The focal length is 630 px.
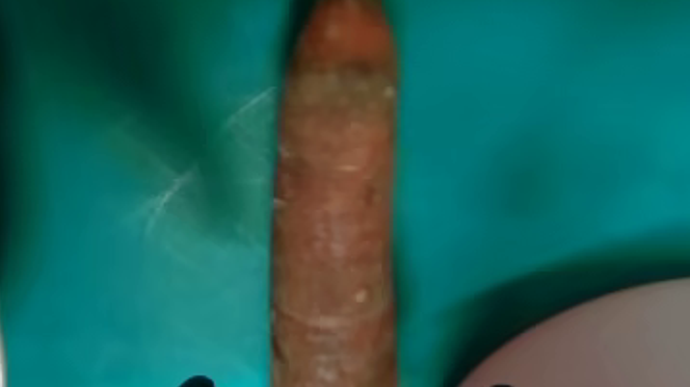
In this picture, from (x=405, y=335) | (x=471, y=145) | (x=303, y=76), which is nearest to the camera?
(x=303, y=76)

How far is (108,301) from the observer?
0.12 metres

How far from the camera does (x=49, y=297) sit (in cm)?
11.6

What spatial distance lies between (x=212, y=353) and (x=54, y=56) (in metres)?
0.07

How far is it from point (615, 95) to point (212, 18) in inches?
2.46

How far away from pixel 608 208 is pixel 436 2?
0.05m

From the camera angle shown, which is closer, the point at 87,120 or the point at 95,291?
the point at 87,120

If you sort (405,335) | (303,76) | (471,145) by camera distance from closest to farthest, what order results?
1. (303,76)
2. (471,145)
3. (405,335)

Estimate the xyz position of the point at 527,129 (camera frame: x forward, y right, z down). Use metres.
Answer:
(0.100, 0.029, -0.010)

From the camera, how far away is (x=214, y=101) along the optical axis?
0.305 feet

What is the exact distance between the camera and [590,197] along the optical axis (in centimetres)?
11.0

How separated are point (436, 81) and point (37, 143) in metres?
0.06

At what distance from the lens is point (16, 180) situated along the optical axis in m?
0.10

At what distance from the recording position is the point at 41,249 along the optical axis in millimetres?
108

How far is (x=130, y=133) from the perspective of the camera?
0.10m

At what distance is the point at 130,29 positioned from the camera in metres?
0.09

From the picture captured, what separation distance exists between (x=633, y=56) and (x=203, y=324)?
9.0cm

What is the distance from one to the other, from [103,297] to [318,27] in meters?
0.07

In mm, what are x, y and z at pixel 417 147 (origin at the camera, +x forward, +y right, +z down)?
(101, 12, -7)

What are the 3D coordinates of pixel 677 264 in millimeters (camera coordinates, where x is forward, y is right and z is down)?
(122, 66, 14)

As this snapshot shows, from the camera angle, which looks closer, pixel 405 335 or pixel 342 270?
pixel 342 270

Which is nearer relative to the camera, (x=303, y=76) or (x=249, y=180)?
(x=303, y=76)

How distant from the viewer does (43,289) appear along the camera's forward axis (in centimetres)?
11.4
